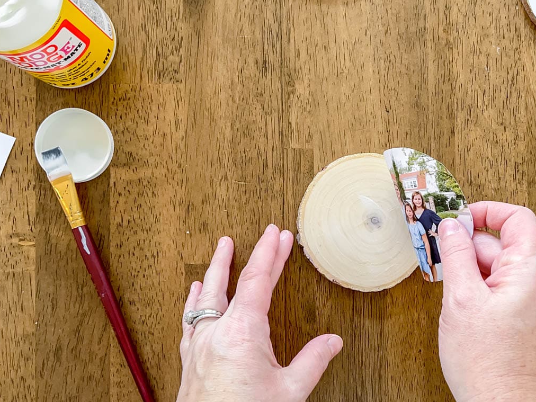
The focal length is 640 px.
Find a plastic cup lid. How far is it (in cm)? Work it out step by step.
Location: (77, 141)
Edges: (43, 121), (109, 162)
Apparent size = √((109 − 43)² + (162 − 121)²) = 78 px
Actual size ≈ 6.2 cm
Distance = focal length × actual size / apparent size = 640 × 6.2 / 78 = 50.9 cm
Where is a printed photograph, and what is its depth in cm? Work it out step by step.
Location: (426, 204)
Edges: (412, 149), (441, 279)
Apparent size = √((441 − 412)² + (279 − 149)²) = 133 px
Actual size ≈ 9.7 cm
Distance = focal length × actual size / apparent size = 640 × 9.7 / 133 = 46.7 cm
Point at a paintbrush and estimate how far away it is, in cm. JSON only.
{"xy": [96, 267], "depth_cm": 49.2}
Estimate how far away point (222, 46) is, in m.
0.515
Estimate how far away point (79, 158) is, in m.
0.506
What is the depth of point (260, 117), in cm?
51.5
